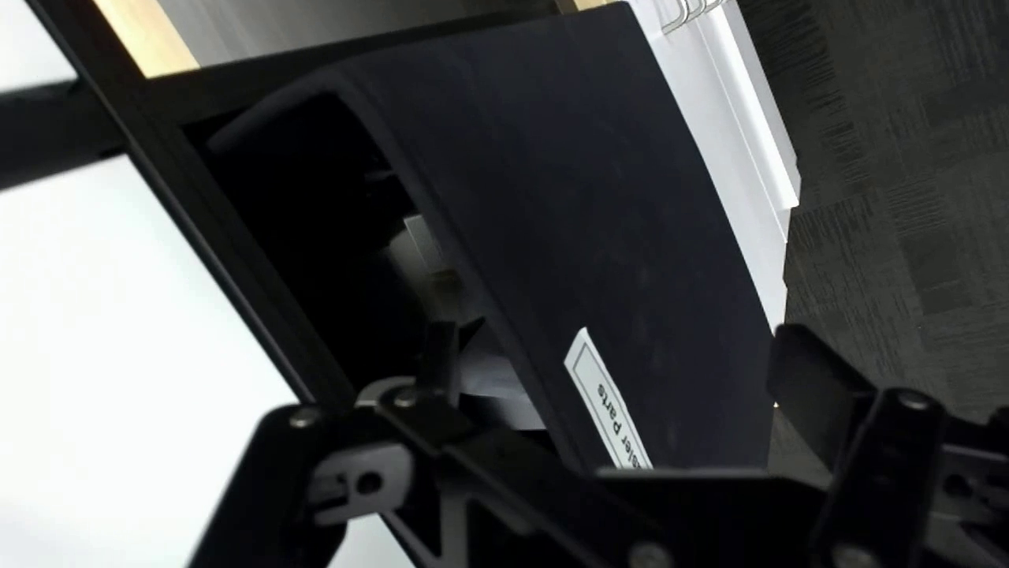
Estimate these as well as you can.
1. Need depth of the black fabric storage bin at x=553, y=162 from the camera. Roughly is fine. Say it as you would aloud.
two hundred fifty-two millimetres
